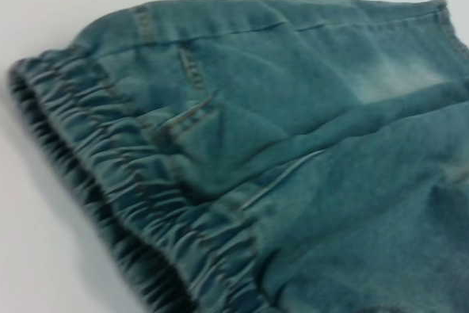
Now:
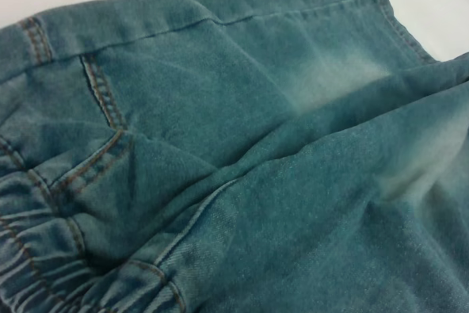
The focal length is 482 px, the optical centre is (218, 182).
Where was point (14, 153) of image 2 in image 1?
[126, 103]
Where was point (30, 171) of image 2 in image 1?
[138, 117]
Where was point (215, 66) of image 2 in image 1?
[289, 62]
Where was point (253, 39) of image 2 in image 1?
[323, 44]
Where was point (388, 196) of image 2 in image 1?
[452, 182]
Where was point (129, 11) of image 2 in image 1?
[217, 10]
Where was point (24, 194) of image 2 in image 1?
[134, 133]
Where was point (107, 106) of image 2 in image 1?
[197, 84]
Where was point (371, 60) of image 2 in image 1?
[435, 71]
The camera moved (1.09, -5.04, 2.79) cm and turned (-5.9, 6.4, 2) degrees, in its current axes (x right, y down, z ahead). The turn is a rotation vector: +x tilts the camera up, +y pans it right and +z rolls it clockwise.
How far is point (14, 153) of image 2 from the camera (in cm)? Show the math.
In image 1: (126, 103)
Lens distortion: small
Corrected for the turn = (126, 103) rotated by (5.9, -6.4, -2) degrees = (62, 52)
Disparity in y = 52 - 153 = -101 px
Pixels from centre = 52 - 182 = -130 px
Depth = (focal length × move down - pixels from centre × move ahead) / disparity = (482 × (-5.04) - (-130) × 2.79) / (-101) = (-2429.28 - (-362.7)) / (-101) = -2066.58 / (-101) = 20.5 cm
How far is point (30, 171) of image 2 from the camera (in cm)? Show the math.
In image 1: (138, 117)
Lens distortion: small
Corrected for the turn = (138, 117) rotated by (5.9, -6.4, -2) degrees = (76, 67)
Disparity in y = 67 - 171 = -104 px
Pixels from centre = 67 - 182 = -115 px
Depth = (focal length × move down - pixels from centre × move ahead) / disparity = (482 × (-5.04) - (-115) × 2.79) / (-104) = (-2429.28 - (-320.85)) / (-104) = -2108.43 / (-104) = 20.3 cm
